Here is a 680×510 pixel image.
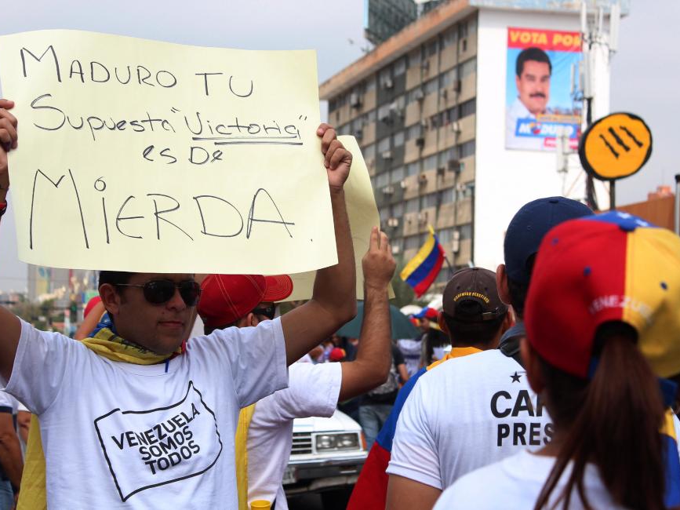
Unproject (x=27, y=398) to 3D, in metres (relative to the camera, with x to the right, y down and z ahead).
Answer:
(-0.83, 0.38, 2.42)

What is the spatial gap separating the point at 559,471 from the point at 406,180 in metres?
66.0

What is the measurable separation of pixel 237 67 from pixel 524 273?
108 cm

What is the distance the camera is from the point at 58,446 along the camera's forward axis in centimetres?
242

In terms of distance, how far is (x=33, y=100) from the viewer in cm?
252

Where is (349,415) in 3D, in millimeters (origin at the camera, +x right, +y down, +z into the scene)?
(105, 1790, 10220)

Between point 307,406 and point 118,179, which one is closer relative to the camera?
point 118,179

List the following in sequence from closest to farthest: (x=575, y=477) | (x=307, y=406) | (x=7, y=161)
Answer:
1. (x=575, y=477)
2. (x=7, y=161)
3. (x=307, y=406)

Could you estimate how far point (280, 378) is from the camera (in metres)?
2.78

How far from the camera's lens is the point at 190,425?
2493 millimetres

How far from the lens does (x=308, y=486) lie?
7.90 meters

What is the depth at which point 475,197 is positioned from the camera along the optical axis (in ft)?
203

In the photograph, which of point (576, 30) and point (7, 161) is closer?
point (7, 161)

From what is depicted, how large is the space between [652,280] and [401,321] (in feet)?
39.4

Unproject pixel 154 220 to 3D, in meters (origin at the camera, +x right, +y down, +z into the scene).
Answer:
(-0.51, -0.10, 2.53)

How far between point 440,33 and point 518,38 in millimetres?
5464

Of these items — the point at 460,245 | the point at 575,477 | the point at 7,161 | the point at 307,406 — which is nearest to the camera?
the point at 575,477

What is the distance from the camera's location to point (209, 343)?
9.06 feet

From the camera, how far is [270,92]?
111 inches

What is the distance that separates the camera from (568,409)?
4.75 feet

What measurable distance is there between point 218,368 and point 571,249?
1506 mm

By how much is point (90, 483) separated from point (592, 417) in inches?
58.9

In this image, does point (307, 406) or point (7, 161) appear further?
point (307, 406)
